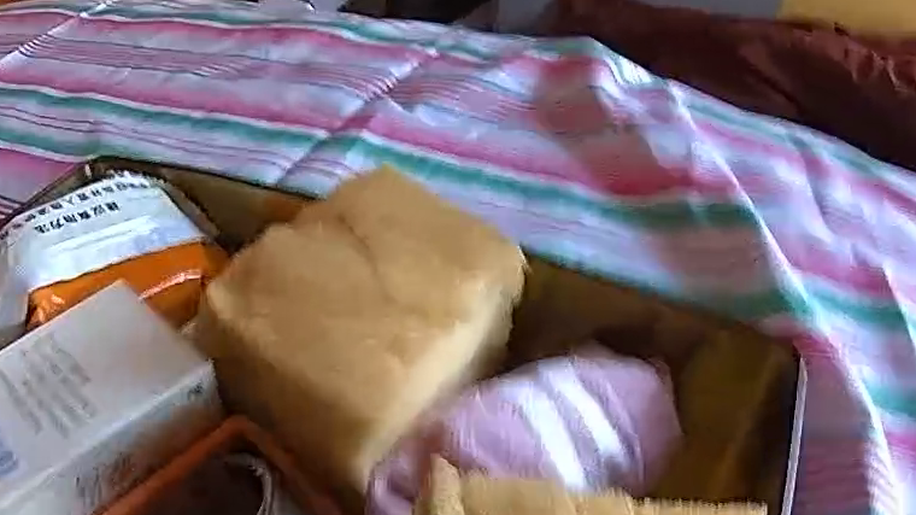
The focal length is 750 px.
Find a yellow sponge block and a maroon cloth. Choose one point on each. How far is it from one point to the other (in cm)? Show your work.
Yellow sponge block: at (373, 304), depth: about 17.5 cm
Maroon cloth: at (902, 109), depth: about 43.6 cm
Gap across the image: about 45.1 cm
Depth gap = 43.6 - 17.5 = 26.1 cm
Straight-line distance = sqrt(gap across the image^2 + depth gap^2) = sqrt(45.1^2 + 26.1^2) = 52.1 cm
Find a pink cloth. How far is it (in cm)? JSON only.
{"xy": [587, 419], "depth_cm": 18.6}
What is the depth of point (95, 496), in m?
0.18
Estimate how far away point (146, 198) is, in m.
0.26
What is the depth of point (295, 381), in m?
0.17
